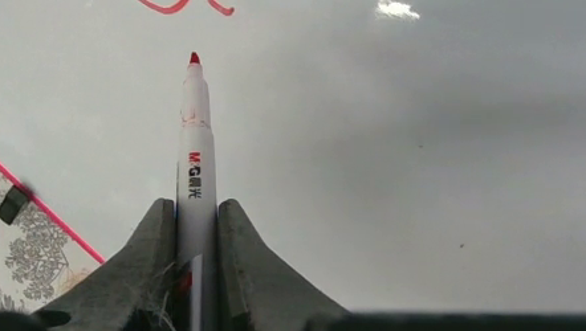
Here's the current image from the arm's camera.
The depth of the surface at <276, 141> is 10.2 inches.
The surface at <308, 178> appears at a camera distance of 10.4 inches.
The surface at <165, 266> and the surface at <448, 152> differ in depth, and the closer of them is the surface at <165, 266>.
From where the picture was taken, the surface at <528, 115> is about 8.4 inches away.
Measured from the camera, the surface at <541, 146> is 8.6 inches away.
